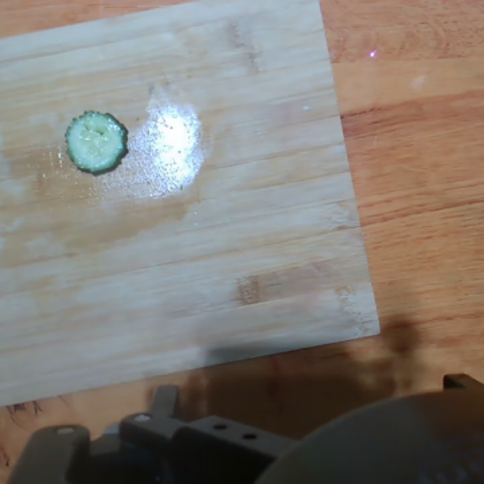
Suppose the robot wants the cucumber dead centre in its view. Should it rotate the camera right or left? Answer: left
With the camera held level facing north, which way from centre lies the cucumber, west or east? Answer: west
